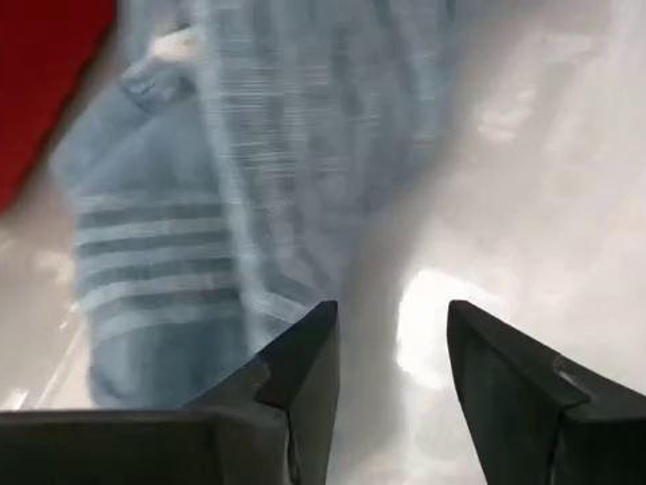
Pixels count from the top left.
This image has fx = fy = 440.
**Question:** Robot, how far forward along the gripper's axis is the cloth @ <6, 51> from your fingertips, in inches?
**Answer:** 9.5 in

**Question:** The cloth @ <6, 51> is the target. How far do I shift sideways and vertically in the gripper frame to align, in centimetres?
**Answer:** left by 26.0 cm, up by 8.2 cm

